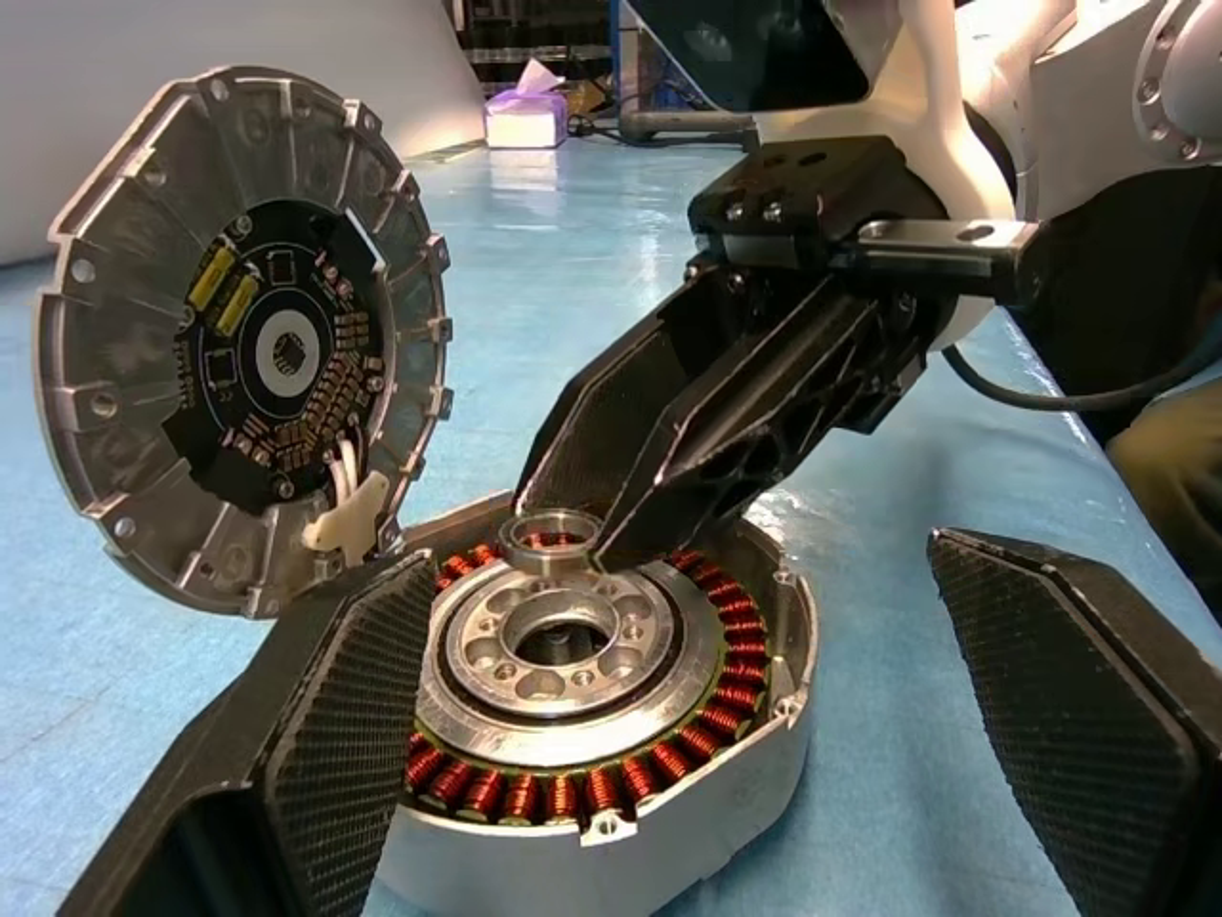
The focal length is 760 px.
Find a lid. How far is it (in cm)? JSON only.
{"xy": [243, 325], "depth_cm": 11.9}
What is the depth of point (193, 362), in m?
0.110
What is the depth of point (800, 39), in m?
0.122
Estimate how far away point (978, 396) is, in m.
0.296
